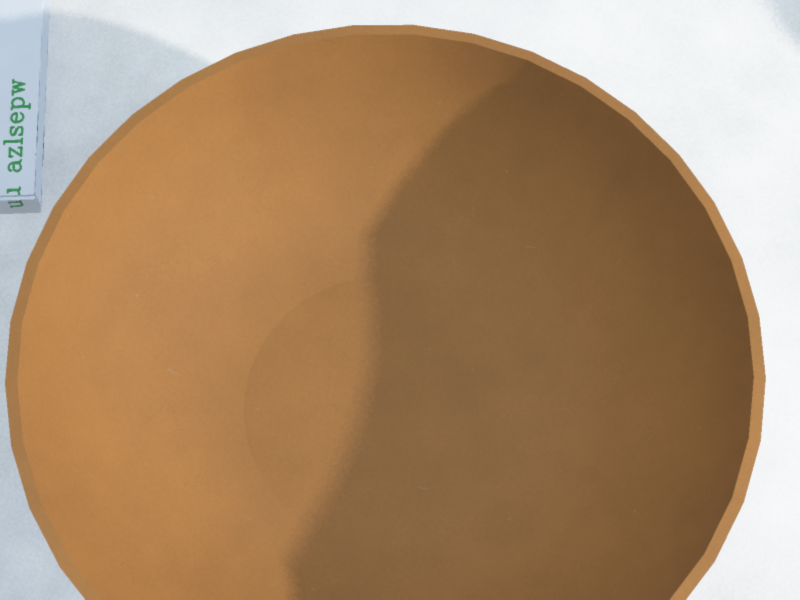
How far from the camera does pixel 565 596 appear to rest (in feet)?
1.299

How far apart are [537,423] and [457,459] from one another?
2.4 centimetres

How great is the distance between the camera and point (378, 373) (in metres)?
0.434

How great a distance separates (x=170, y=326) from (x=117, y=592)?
0.084 metres

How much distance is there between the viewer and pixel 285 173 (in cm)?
44.1

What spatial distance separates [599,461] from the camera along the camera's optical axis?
1.374ft

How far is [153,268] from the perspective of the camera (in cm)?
42.8

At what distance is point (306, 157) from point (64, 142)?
3.02 inches

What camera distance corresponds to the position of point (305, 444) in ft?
1.399

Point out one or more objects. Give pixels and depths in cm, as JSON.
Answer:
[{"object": "bowl", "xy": [385, 338], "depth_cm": 43.8}]

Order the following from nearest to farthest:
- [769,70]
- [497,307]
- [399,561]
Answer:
[399,561] → [497,307] → [769,70]

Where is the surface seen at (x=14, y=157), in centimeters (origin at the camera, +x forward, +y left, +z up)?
(45.2, 11.1, 4.1)

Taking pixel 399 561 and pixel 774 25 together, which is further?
pixel 774 25

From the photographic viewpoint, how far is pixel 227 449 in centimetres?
42.5

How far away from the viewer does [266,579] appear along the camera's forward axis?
16.02 inches

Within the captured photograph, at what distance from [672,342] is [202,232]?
132mm

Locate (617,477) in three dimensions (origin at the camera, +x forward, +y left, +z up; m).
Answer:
(0.413, -0.057, -0.047)

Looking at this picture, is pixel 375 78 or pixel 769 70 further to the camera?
pixel 769 70
